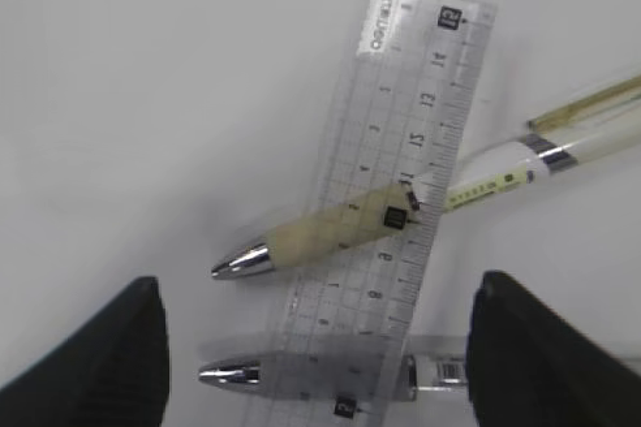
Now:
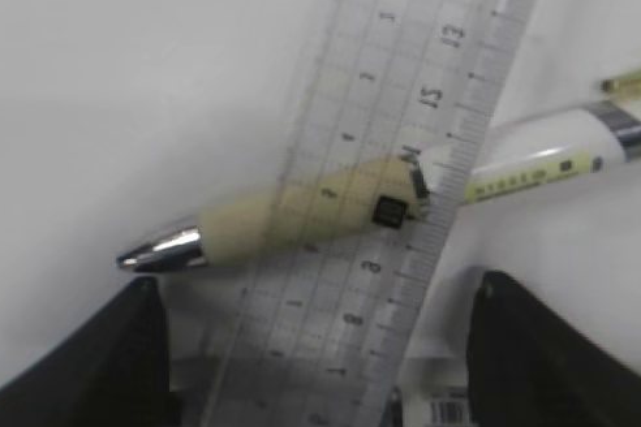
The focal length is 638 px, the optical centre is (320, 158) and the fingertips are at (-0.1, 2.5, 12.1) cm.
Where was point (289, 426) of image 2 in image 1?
[335, 375]
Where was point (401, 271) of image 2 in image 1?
[406, 259]
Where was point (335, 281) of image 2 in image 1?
[361, 268]
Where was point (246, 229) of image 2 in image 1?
[299, 235]
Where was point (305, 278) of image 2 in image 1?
[340, 267]
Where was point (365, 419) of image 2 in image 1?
[388, 368]
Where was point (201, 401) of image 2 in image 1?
[272, 361]
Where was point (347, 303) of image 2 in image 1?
[370, 284]
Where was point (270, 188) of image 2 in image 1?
[314, 205]
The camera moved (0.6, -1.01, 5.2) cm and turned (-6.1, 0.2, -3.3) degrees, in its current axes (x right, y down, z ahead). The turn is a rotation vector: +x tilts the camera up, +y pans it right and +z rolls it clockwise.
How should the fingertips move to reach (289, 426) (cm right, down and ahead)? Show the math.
Same point in image 1: (335, 375)
Lens distortion: small
With the camera's turn undone = (335, 375) rotated by (6.1, -0.2, 3.3) degrees = (322, 302)
Disparity in y = 302 - 426 = -124 px
Pixels from centre = 302 - 158 = 144 px
Depth = (focal length × move down - pixels from centre × move ahead) / disparity = (638 × (-1.01) - 144 × 5.2) / (-124) = (-644.38 - 748.8) / (-124) = -1393.18 / (-124) = 11.2 cm
Right of the camera = (x - centre x) × depth / focal length = (289 - 320) × 11.2 / 638 = -0.5 cm
Down from the camera = (y - centre y) × depth / focal length = (426 - 158) × 11.2 / 638 = 4.7 cm
Offset = (right, down, depth) - fingertips = (-0.5, 4.7, 11.2) - (-0.1, 2.5, 12.1) = (-0.4, 2.2, -0.9) cm
Between the fingers? maybe
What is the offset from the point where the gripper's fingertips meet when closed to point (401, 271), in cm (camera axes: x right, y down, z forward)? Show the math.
Same point in image 1: (406, 259)
Lens distortion: small
With the camera's turn undone = (406, 259) rotated by (6.1, -0.2, 3.3) degrees = (399, 195)
Disparity in y = 195 - 271 = -76 px
Pixels from centre = 195 - 158 = 37 px
Depth = (focal length × move down - pixels from centre × move ahead) / disparity = (638 × (-1.01) - 37 × 5.2) / (-76) = (-644.38 - 192.4) / (-76) = -836.78 / (-76) = 11.0 cm
Right of the camera = (x - centre x) × depth / focal length = (401 - 320) × 11.0 / 638 = 1.4 cm
Down from the camera = (y - centre y) × depth / focal length = (271 - 158) × 11.0 / 638 = 1.9 cm
Offset = (right, down, depth) - fingertips = (1.4, 1.9, 11.0) - (-0.1, 2.5, 12.1) = (1.5, -0.6, -1.1) cm
Between the fingers? maybe
